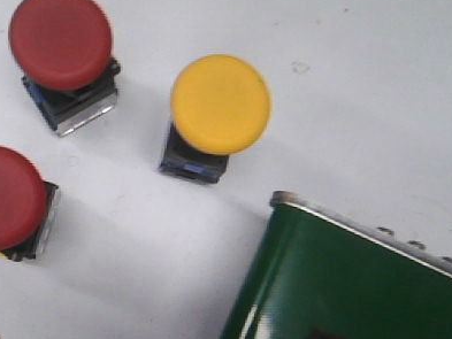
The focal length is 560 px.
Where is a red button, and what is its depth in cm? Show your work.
Position in the image: (58, 29)
Endpoints: (9, 40), (110, 40)
Span in pixels = 110 - 9 = 101 px
Physical span ~ 3.7 cm
Depth = focal length * physical span / span in pixels = 560 * 3.7 / 101 = 20.5 cm
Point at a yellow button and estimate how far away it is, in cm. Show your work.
Position in the image: (219, 101)
Endpoints: (220, 54), (220, 154)
Span in pixels = 154 - 54 = 100 px
Physical span ~ 3.8 cm
Depth = focal length * physical span / span in pixels = 560 * 3.8 / 100 = 21.3 cm
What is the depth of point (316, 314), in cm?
21.5
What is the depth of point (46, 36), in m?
0.209
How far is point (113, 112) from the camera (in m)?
0.285
